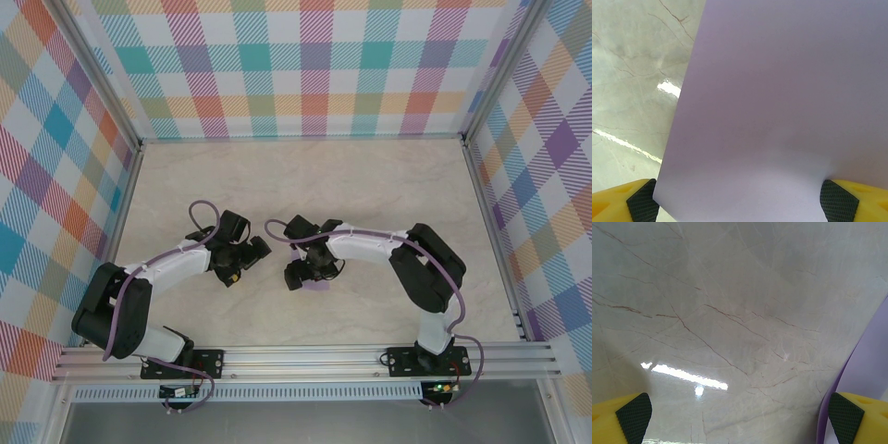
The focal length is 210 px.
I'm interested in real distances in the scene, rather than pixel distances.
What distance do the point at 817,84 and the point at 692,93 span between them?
4.8 centimetres

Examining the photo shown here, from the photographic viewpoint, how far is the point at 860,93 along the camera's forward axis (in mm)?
75

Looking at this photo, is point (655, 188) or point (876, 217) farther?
point (655, 188)

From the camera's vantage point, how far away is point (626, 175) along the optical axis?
4.50 inches

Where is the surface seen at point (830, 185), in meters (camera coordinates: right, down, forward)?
(0.038, 0.031, 0.087)

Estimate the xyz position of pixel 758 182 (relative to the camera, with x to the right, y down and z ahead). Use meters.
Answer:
(0.008, 0.032, 0.093)

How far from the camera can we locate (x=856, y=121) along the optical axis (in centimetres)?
7.9

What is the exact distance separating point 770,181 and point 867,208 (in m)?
0.038

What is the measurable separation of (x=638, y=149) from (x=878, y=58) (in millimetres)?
111

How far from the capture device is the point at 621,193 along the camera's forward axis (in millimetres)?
76

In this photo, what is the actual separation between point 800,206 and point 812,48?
0.230ft

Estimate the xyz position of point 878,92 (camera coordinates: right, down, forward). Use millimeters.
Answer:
(50, -7, 73)

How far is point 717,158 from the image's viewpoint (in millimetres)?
91

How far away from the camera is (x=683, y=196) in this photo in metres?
0.096

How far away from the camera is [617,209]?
6.6 cm

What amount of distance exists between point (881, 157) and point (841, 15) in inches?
2.19

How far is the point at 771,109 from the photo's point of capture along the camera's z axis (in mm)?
82

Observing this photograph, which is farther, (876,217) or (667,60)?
(667,60)

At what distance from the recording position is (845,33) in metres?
0.069

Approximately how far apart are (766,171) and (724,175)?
0.019 meters

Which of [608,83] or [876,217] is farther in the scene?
[608,83]
